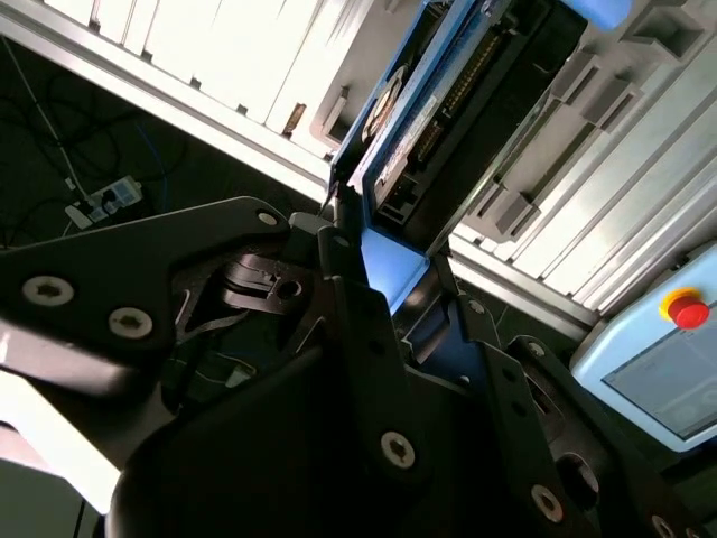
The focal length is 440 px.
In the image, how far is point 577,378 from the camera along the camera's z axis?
45.9 centimetres

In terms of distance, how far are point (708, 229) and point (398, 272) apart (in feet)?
1.39

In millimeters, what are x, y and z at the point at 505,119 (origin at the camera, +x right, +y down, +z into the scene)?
(41, -40, 121)

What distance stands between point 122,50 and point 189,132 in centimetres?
7.4

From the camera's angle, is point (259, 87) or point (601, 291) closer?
point (259, 87)

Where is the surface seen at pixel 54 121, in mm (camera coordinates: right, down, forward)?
(-811, -389, 1175)

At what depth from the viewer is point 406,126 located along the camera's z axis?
0.14 m

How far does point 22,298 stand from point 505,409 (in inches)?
3.22

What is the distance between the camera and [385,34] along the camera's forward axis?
0.32m

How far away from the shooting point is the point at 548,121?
339mm

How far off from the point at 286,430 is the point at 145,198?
1377 millimetres

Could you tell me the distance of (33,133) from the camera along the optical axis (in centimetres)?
118.9

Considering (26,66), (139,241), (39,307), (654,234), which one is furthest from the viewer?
(26,66)

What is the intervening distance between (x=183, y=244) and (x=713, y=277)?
47.1 centimetres

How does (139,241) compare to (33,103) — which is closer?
(139,241)

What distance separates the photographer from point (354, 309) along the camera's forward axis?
0.09 metres

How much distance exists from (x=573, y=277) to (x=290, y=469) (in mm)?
439

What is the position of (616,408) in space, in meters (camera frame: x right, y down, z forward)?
(0.289, 0.158, 0.488)

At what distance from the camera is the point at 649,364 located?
0.45 meters

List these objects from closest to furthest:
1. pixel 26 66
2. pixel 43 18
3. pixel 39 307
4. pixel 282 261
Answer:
1. pixel 39 307
2. pixel 282 261
3. pixel 43 18
4. pixel 26 66

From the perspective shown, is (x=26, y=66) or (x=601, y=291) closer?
(x=601, y=291)

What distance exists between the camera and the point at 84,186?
126.1cm

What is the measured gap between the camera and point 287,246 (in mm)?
110
